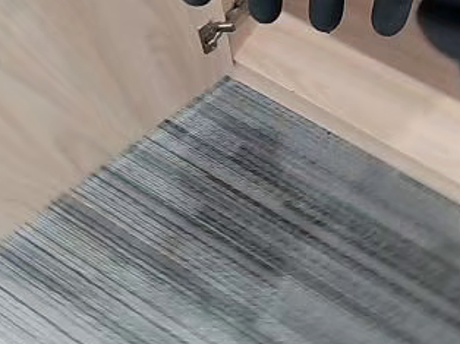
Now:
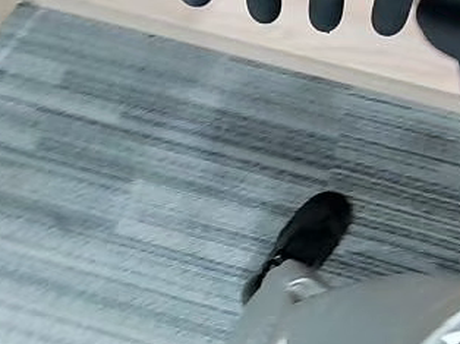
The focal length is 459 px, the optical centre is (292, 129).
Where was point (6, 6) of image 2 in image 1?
[217, 76]
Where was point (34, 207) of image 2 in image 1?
[182, 276]
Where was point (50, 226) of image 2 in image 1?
[193, 301]
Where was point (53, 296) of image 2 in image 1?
out of view
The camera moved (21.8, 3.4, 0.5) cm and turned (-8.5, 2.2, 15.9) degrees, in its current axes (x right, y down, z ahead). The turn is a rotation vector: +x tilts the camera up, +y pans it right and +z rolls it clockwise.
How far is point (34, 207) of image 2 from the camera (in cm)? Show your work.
In image 1: (182, 276)
Lens distortion: small
Without the rotation = (182, 276) rotated by (8.5, -2.2, -15.9) degrees = (202, 231)
Shift in x = 202 - 34 = 168 px
Pixels from centre = 202 - 292 = -90 px
Depth = (focal length * move right - pixels from centre * move ahead) / shift = (459 * 21.8 - (-90) * 0.5) / 168 = (10006.2 - (-45)) / 168 = 10051.2 / 168 = 59.8 cm
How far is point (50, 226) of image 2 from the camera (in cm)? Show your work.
In image 1: (193, 301)
Lens distortion: small
Without the rotation = (193, 301) rotated by (8.5, -2.2, -15.9) degrees = (220, 250)
Shift in x = 220 - 50 = 170 px
Pixels from centre = 220 - 292 = -72 px
Depth = (focal length * move right - pixels from centre * move ahead) / shift = (459 * 21.8 - (-72) * 0.5) / 170 = (10006.2 - (-36)) / 170 = 10042.2 / 170 = 59.1 cm
